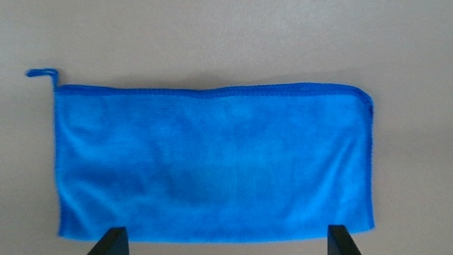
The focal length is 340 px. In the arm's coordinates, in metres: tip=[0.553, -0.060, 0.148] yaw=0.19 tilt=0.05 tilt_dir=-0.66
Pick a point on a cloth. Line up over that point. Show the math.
Cloth: at (240, 164)
Where the gripper would land: (231, 149)
Gap right in the picture ≈ 0.007 m
Gap up in the picture ≈ -0.015 m
Picture right, in the arm's axes = (cos(yaw), sin(yaw)) = (cos(0.19), sin(0.19)) = (0.982, 0.189)
Picture up, in the arm's axes = (-sin(yaw), cos(yaw)) = (-0.189, 0.982)
Move = gap right × picture right + gap up × picture up = 0.007 × (0.982, 0.189) + (-0.015) × (-0.189, 0.982) = (0.010, -0.013) m
Target = tip + move = (0.553, -0.060) + (0.010, -0.013) = (0.563, -0.073) m
Length of the move = √(0.010² + (-0.013)²) = 0.016 m
Lined up to begin with (within 0.02 m)? 0.016 < 0.02, so yes
